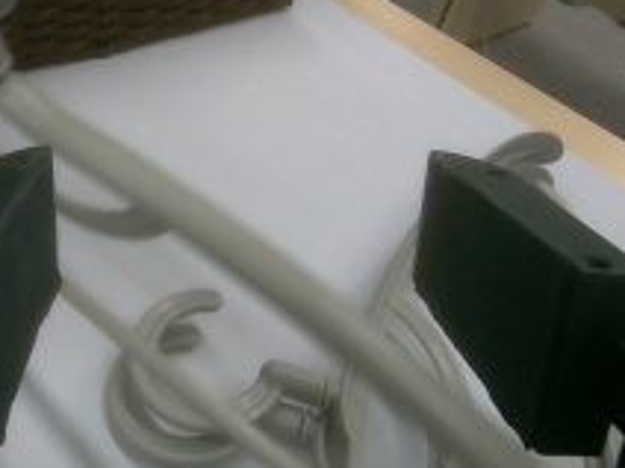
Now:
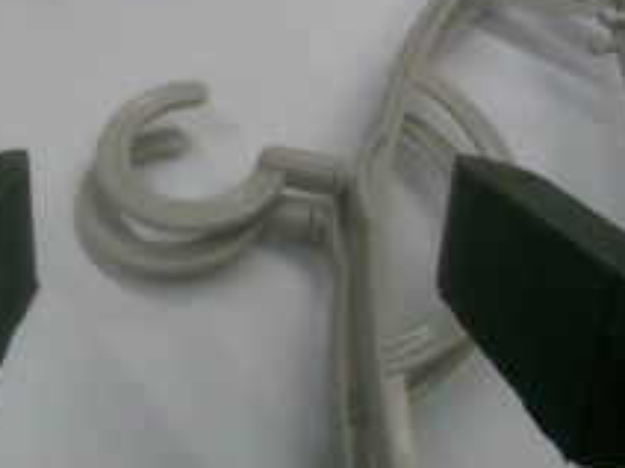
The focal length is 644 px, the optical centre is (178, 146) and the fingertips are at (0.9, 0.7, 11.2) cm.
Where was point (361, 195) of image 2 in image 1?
[343, 415]
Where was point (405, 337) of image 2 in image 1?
out of view
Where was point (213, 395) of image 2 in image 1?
out of view
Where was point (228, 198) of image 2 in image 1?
[236, 404]
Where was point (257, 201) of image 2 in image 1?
[259, 409]
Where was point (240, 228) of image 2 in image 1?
[243, 429]
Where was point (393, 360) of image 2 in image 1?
out of view
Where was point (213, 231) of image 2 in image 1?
[221, 429]
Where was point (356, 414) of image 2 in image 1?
out of view
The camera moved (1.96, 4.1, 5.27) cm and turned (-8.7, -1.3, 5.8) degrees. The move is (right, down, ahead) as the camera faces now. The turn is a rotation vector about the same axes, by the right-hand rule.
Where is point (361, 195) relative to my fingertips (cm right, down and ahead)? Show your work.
Match in image 1: (343, 415)
Lens distortion: small
With the camera's turn undone = (343, 415) rotated by (8.7, 1.3, -5.8) degrees = (371, 290)
Disparity in y = 290 - 195 = 95 px
Pixels from centre = 290 - 146 = 144 px
Depth = (focal length * move down - pixels from centre * move ahead) / disparity = (644 * 4.1 - 144 * 5.27) / 95 = (2640.4 - 758.88) / 95 = 1881.52 / 95 = 19.8 cm
Right of the camera = (x - centre x) * depth / focal length = (361 - 178) * 19.8 / 644 = 5.6 cm
Down from the camera = (y - centre y) * depth / focal length = (195 - 146) * 19.8 / 644 = 1.5 cm
Offset = (right, down, depth) - fingertips = (5.6, 1.5, 19.8) - (0.9, 0.7, 11.2) = (4.7, 0.8, 8.6) cm
If I closed now, would that point be between the fingertips? no
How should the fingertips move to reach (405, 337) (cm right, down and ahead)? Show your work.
Match in image 1: out of view, so can't triangulate
Depth by eye ≈ 16.9 cm
Right of the camera = (x - centre x) * depth / focal length = (405 - 178) * 16.9 / 644 = 6.0 cm
Down from the camera = (y - centre y) * depth / focal length = (337 - 146) * 16.9 / 644 = 5.0 cm
Offset = (right, down, depth) - fingertips = (6.0, 5.0, 16.9) - (0.9, 0.7, 11.2) = (5.1, 4.3, 5.7) cm
If I closed now, would that point be between the fingertips? no
